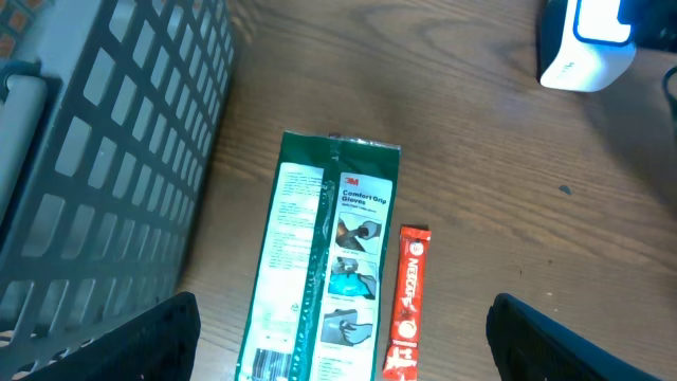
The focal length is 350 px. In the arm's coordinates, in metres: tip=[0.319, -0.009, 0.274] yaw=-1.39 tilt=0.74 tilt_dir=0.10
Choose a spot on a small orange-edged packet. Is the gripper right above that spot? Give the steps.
Small orange-edged packet: pixel (400, 359)
Spot straight below the gripper: (319, 294)
Error right in the image ≈ 0.083 m
Error up in the image ≈ -0.062 m
Image right, in the arm's axes = (cos(yaw), sin(yaw)) = (cos(-1.39), sin(-1.39)) = (0.180, -0.984)
Image up, in the arm's axes = (-sin(yaw), cos(yaw)) = (0.984, 0.180)
Move = error right × image right + error up × image up = 0.083 × (0.180, -0.984) + (-0.062) × (0.984, 0.180) = (-0.046, -0.093) m
Target = tip + move = (0.319, -0.009) + (-0.046, -0.093) = (0.273, -0.102) m
Distance to move = √((-0.046)² + (-0.093)²) = 0.104 m
Lined up (within 0.02 m)? 0.104 ≥ 0.02, so no
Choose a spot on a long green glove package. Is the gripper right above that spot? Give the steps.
Long green glove package: pixel (311, 329)
Spot straight below the gripper: (319, 294)
Error right in the image ≈ -0.006 m
Error up in the image ≈ -0.033 m
Image right, in the arm's axes = (cos(yaw), sin(yaw)) = (cos(-1.39), sin(-1.39)) = (0.180, -0.984)
Image up, in the arm's axes = (-sin(yaw), cos(yaw)) = (0.984, 0.180)
Move = error right × image right + error up × image up = -0.006 × (0.180, -0.984) + (-0.033) × (0.984, 0.180) = (-0.034, 0.000) m
Target = tip + move = (0.319, -0.009) + (-0.034, 0.000) = (0.285, -0.009) m
Distance to move = √((-0.034)² + 0.000²) = 0.034 m
Lined up (within 0.02 m)? 0.034 ≥ 0.02, so no
